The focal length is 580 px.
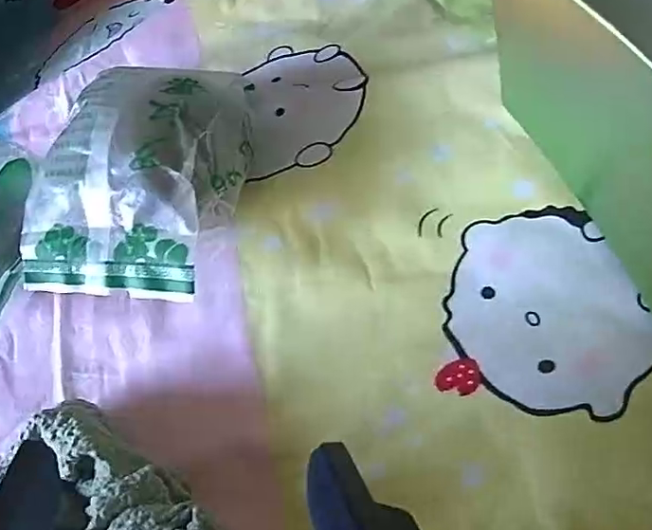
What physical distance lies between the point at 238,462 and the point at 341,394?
3.5 cm

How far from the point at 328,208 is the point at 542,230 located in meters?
0.072

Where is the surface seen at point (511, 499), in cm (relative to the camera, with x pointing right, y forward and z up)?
(5.0, 13.4, -5.7)

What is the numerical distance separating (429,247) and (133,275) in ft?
0.298

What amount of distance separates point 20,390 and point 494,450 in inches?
6.61

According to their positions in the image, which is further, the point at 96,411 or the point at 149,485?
the point at 96,411

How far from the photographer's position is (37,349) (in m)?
0.203

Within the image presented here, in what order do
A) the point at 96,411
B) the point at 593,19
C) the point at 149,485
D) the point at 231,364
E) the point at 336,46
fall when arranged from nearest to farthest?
the point at 593,19
the point at 149,485
the point at 96,411
the point at 231,364
the point at 336,46

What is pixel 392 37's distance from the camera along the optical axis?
9.24 inches

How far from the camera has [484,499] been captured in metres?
0.136

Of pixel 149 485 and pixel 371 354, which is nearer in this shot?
pixel 149 485

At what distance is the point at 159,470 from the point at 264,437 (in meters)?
0.033

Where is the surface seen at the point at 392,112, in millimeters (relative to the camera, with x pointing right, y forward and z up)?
(26, 211, 56)

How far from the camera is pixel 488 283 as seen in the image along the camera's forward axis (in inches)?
6.58

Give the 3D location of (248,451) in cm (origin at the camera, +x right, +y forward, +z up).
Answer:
(-2.1, 16.0, -5.3)

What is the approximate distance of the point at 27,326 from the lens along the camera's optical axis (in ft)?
0.695

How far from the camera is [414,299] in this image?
17.1 cm

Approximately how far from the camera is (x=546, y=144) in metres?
0.173

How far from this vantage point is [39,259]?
0.173 m

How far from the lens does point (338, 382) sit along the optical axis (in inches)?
6.47

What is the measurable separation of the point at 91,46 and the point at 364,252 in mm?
255

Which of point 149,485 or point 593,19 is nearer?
point 593,19

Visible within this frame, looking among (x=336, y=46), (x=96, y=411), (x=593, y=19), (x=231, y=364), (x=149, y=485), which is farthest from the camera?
(x=336, y=46)
